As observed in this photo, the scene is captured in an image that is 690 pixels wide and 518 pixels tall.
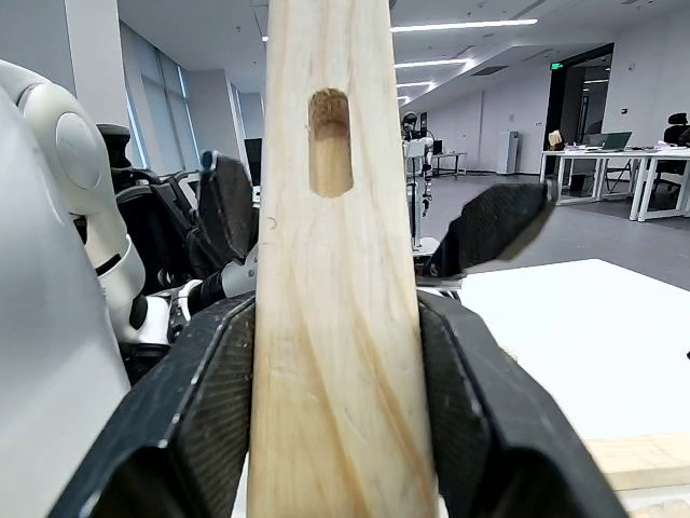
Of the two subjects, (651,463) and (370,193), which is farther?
(651,463)

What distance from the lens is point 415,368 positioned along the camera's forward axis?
2.87 inches

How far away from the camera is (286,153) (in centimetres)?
8.9

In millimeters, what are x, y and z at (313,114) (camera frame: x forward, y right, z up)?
(93, -8, 47)

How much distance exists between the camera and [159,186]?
0.73 metres

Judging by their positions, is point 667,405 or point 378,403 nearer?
point 378,403

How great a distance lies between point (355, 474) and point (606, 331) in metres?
0.53

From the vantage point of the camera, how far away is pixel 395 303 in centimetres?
7.6

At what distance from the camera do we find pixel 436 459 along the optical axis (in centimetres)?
7.0

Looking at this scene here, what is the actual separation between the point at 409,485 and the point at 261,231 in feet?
0.22

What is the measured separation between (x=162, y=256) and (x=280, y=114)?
0.74m

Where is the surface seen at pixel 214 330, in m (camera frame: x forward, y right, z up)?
(0.069, -0.027, -0.010)

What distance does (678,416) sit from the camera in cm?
30.4

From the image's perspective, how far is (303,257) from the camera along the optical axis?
81 millimetres

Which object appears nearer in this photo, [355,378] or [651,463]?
[355,378]

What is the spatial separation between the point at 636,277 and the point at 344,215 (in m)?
0.74

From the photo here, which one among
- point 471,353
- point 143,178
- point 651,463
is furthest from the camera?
point 143,178

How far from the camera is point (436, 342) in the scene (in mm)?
71

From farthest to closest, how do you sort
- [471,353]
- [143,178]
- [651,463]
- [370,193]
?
[143,178]
[651,463]
[370,193]
[471,353]

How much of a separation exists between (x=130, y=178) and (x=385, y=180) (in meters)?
0.83

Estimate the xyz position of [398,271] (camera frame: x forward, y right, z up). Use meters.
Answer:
(0.078, 0.014, 0.002)

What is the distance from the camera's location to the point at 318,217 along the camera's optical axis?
0.08m

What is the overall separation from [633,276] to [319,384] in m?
0.76
